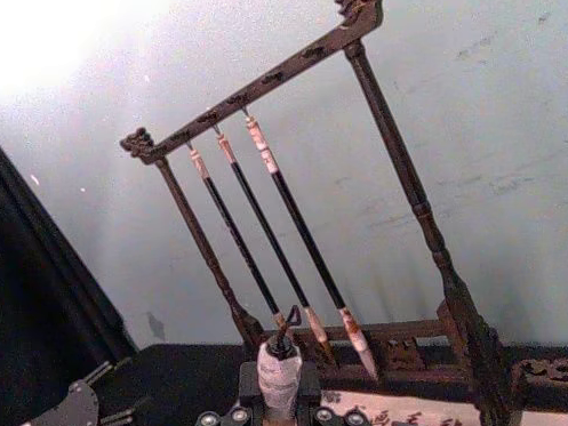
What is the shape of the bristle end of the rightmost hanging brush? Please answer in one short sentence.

It tapers downward to a point.

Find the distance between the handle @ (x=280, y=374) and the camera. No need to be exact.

0.14m.

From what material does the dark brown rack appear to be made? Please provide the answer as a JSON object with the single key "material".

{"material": "wood"}

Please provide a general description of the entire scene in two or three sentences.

Three brushes with black shafts hang from an ornate dark brown rack, which appears tilted in the view and stands before a pale wall. At the bottom of the image, a gripper is positioned around a whitish object topped with a dark loop. A light sheet bearing dark markings lies near the base of the rack, and dark material is visible on the left.

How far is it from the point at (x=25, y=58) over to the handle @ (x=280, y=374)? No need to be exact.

0.82m.

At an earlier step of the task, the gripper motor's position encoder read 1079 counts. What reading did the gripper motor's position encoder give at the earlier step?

1079 counts

